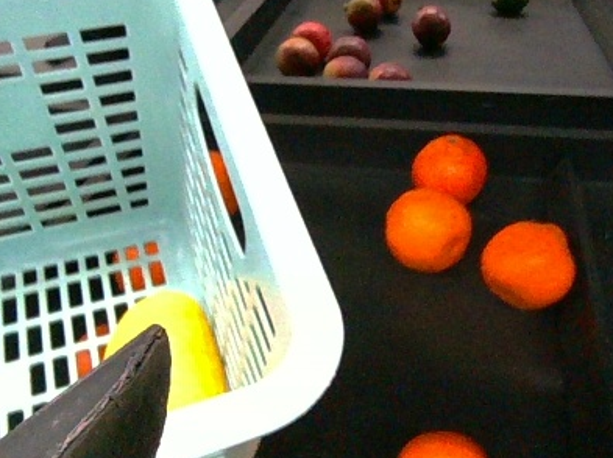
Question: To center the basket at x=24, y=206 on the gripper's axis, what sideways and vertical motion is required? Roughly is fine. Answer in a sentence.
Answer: You'd move 0.24 meters to the left and 0.13 meters down.

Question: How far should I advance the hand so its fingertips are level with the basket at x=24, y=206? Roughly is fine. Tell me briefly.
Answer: Estimated 0.27 meters.

